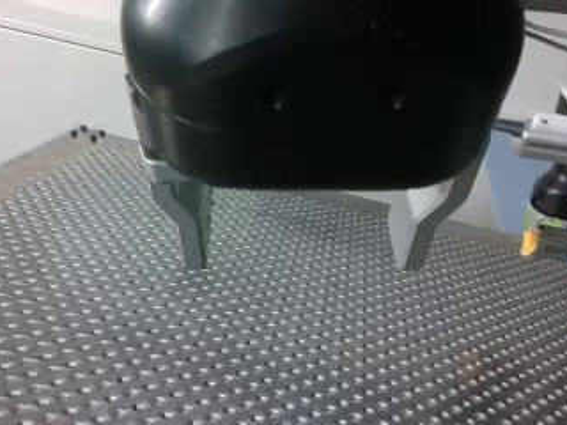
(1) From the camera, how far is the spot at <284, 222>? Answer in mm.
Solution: Looks like 681 millimeters.
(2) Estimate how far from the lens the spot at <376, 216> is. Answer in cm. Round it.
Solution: Depth: 76 centimeters.
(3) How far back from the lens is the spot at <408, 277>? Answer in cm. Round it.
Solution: Close to 62 centimeters.
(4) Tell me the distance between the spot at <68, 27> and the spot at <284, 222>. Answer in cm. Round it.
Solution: 94 centimeters or so.
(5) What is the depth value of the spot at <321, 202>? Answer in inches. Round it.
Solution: Maybe 30 inches.
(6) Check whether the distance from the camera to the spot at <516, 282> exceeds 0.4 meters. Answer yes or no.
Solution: Yes.
